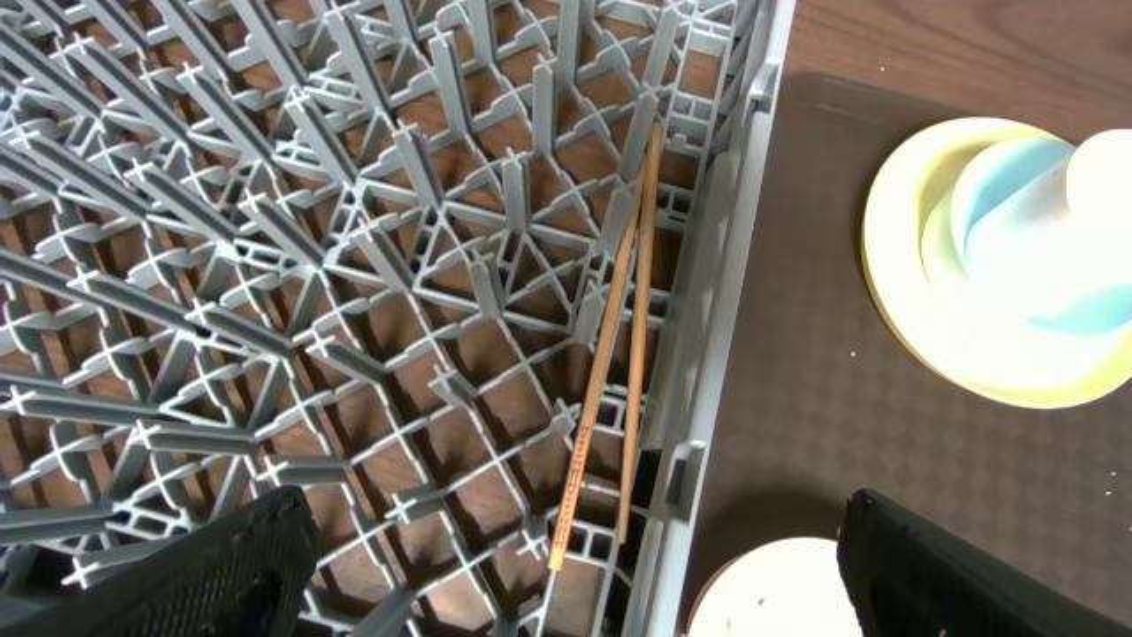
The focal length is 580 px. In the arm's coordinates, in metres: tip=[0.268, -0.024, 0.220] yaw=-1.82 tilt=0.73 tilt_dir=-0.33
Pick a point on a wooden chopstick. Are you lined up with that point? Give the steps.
Wooden chopstick: pixel (642, 289)
Going straight down, the gripper lands at: (536, 492)
Gap right in the picture ≈ 0.057 m
Gap up in the picture ≈ 0.112 m
Picture right, in the arm's axes = (cos(yaw), sin(yaw)) = (cos(-1.82), sin(-1.82)) = (-0.247, -0.969)
Picture up, in the arm's axes = (-sin(yaw), cos(yaw)) = (0.969, -0.247)
Move = gap right × picture right + gap up × picture up = 0.057 × (-0.247, -0.969) + 0.112 × (0.969, -0.247) = (0.094, -0.083) m
Target = tip + move = (0.268, -0.024) + (0.094, -0.083) = (0.362, -0.107) m
Length of the move = √(0.094² + (-0.083)²) = 0.125 m
Lined up (within 0.02 m)? 0.125 ≥ 0.02, so no
